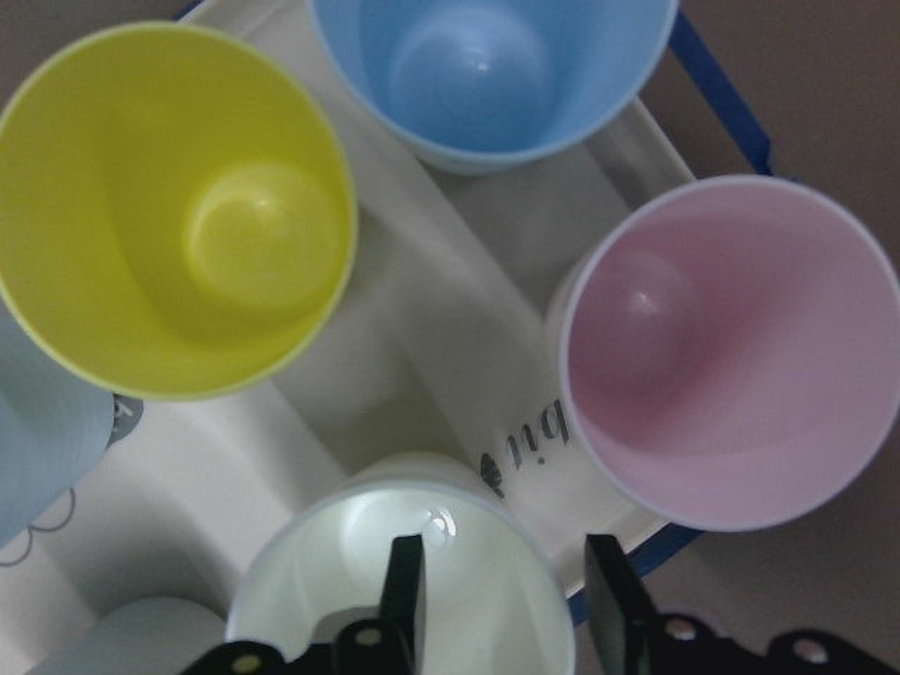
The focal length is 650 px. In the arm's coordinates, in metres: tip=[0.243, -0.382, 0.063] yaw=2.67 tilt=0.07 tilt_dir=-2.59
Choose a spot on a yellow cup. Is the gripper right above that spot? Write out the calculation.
Yellow cup: pixel (179, 200)
Going straight down, the gripper lands at: (485, 499)
Offset right in the image: about -0.093 m
Offset up in the image: about 0.099 m
Image right, in the arm's axes = (cos(yaw), sin(yaw)) = (cos(2.67), sin(2.67)) = (-0.891, 0.454)
Image up, in the arm's axes = (-sin(yaw), cos(yaw)) = (-0.454, -0.891)
Move = offset right * image right + offset up * image up = -0.093 * (-0.891, 0.454) + 0.099 * (-0.454, -0.891) = (0.038, -0.130) m
Target = tip + move = (0.243, -0.382) + (0.038, -0.130) = (0.281, -0.512) m
Length of the move = sqrt(0.038^2 + (-0.130)^2) = 0.135 m
Lined up (within 0.02 m)? 0.135 >= 0.02, so no
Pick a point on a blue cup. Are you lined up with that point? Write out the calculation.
Blue cup: pixel (488, 85)
Going straight down, the gripper lands at: (485, 499)
Offset right in the image: about 0.002 m
Offset up in the image: about 0.136 m
Image right, in the arm's axes = (cos(yaw), sin(yaw)) = (cos(2.67), sin(2.67)) = (-0.891, 0.454)
Image up, in the arm's axes = (-sin(yaw), cos(yaw)) = (-0.454, -0.891)
Move = offset right * image right + offset up * image up = 0.002 * (-0.891, 0.454) + 0.136 * (-0.454, -0.891) = (-0.064, -0.120) m
Target = tip + move = (0.243, -0.382) + (-0.064, -0.120) = (0.179, -0.502) m
Length of the move = sqrt((-0.064)^2 + (-0.120)^2) = 0.136 m
Lined up (within 0.02 m)? 0.136 >= 0.02, so no
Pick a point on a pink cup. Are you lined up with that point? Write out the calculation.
Pink cup: pixel (729, 350)
Going straight down, the gripper lands at: (485, 499)
Offset right in the image: about 0.072 m
Offset up in the image: about 0.050 m
Image right, in the arm's axes = (cos(yaw), sin(yaw)) = (cos(2.67), sin(2.67)) = (-0.891, 0.454)
Image up, in the arm's axes = (-sin(yaw), cos(yaw)) = (-0.454, -0.891)
Move = offset right * image right + offset up * image up = 0.072 * (-0.891, 0.454) + 0.050 * (-0.454, -0.891) = (-0.087, -0.012) m
Target = tip + move = (0.243, -0.382) + (-0.087, -0.012) = (0.156, -0.394) m
Length of the move = sqrt((-0.087)^2 + (-0.012)^2) = 0.088 m
Lined up (within 0.02 m)? 0.088 >= 0.02, so no
